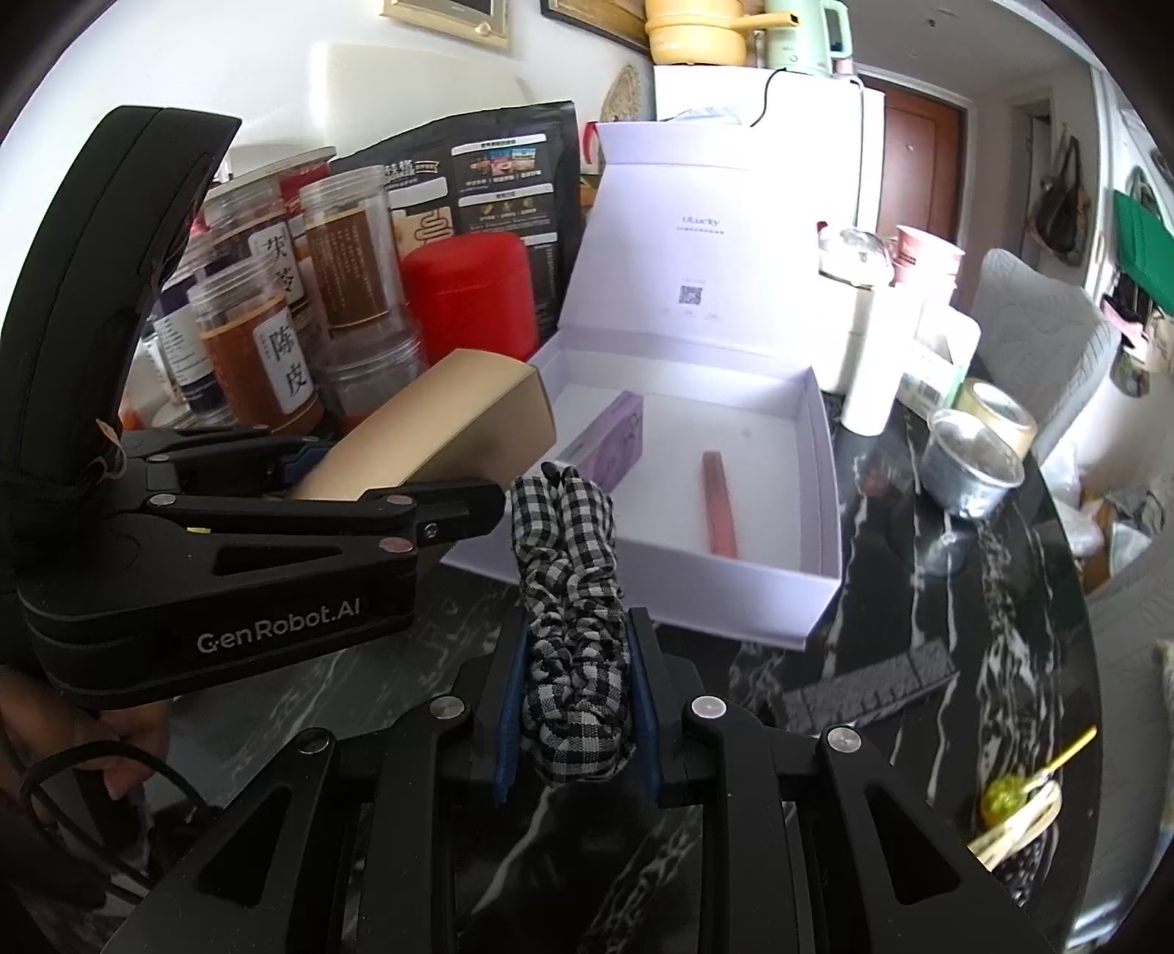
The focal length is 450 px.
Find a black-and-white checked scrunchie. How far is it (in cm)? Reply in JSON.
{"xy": [577, 713], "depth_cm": 8.7}
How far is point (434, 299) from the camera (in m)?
0.284
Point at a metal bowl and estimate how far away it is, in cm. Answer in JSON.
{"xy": [963, 468], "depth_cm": 23.3}
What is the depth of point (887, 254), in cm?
29.6
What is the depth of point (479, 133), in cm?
30.2
